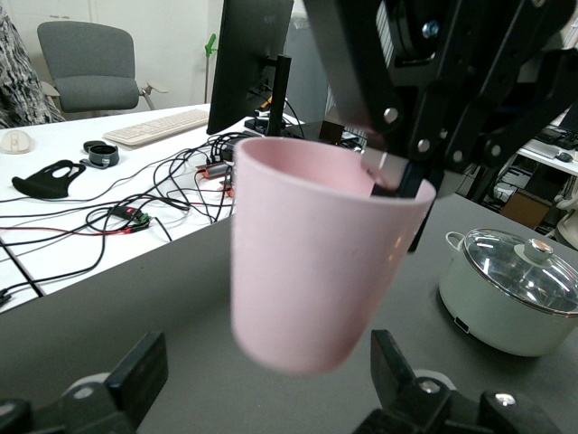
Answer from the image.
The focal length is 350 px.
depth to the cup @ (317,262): 6.1 inches.
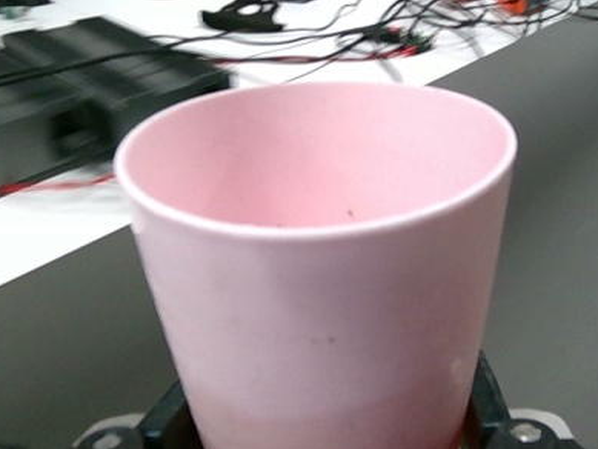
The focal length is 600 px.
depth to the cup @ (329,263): 3.3 inches.
